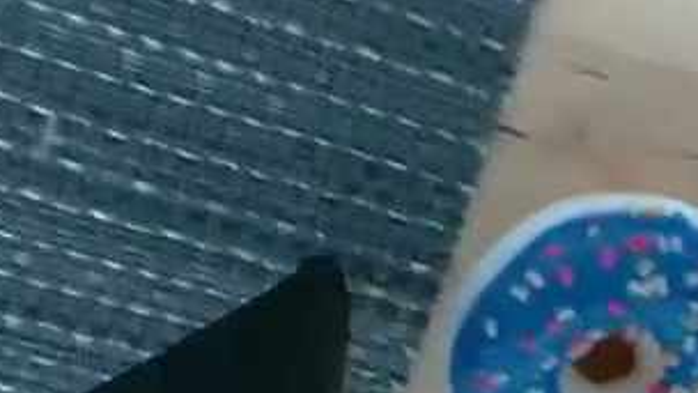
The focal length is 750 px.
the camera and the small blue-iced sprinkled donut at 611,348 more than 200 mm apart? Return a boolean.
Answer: False
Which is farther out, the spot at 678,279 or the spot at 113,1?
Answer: The spot at 113,1
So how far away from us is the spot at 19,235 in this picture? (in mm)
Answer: About 126 mm
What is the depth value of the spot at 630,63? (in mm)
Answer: About 100 mm
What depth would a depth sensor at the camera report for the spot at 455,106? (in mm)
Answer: About 107 mm
